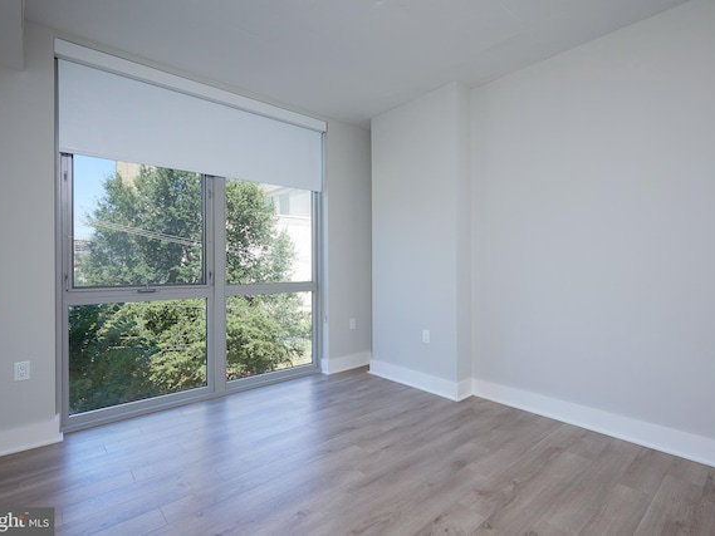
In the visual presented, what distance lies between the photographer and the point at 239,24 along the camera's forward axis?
2483mm

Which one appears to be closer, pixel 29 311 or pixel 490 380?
pixel 29 311

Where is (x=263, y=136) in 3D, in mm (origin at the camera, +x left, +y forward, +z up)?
(878, 3609, 1236)

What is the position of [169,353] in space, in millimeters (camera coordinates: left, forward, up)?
(1545, 3193, -703)

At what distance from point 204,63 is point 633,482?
391 centimetres

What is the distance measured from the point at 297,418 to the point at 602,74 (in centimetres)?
330

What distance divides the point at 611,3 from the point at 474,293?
2203 mm

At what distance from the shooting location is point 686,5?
2222mm

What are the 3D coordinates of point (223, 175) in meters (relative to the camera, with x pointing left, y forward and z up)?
(1.16, 3.34, 0.80)

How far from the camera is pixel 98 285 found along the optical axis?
285cm

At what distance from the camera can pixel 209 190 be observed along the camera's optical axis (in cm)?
335

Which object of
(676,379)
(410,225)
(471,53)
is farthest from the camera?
(410,225)

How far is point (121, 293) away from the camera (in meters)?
2.93

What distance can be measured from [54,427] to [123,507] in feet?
3.65

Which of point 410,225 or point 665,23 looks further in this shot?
point 410,225

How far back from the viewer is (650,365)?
7.86ft

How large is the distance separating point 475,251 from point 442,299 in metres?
0.52

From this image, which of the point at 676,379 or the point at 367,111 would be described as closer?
the point at 676,379

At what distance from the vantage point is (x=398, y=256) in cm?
379

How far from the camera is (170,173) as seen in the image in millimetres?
3147

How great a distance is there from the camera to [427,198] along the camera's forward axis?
3.50 meters

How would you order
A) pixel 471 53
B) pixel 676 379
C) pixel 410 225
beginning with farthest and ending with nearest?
pixel 410 225
pixel 471 53
pixel 676 379

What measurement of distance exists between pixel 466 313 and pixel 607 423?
1.28 meters
